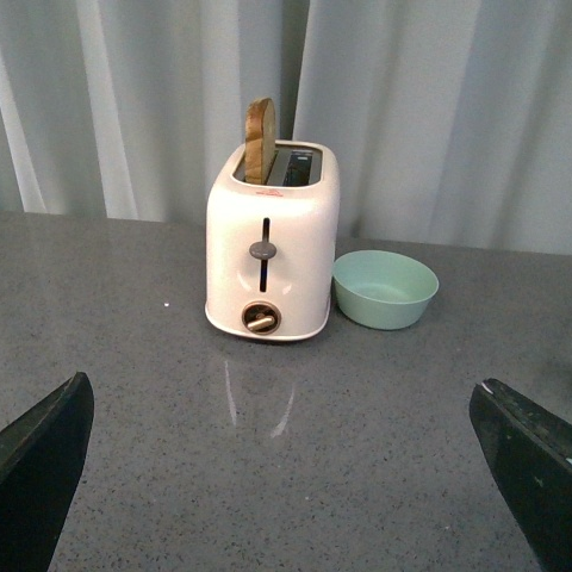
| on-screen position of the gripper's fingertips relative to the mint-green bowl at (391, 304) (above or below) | below |
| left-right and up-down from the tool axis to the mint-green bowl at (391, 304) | right 154 millimetres / down 189 millimetres |
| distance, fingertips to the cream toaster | 335 millimetres |
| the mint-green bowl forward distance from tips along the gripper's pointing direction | 344 millimetres |
